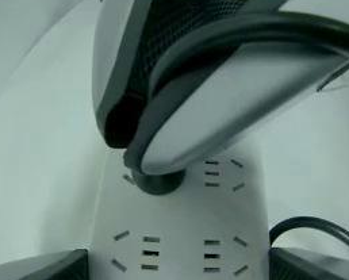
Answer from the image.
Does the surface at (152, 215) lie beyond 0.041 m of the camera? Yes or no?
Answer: yes
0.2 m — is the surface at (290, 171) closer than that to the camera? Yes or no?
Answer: yes
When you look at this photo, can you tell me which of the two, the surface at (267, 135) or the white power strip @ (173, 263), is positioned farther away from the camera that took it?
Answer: the surface at (267, 135)
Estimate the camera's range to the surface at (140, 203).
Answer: roughly 0.099 m
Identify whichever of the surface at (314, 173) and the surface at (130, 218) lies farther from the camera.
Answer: the surface at (314, 173)
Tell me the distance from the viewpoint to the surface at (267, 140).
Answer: roughly 0.153 m
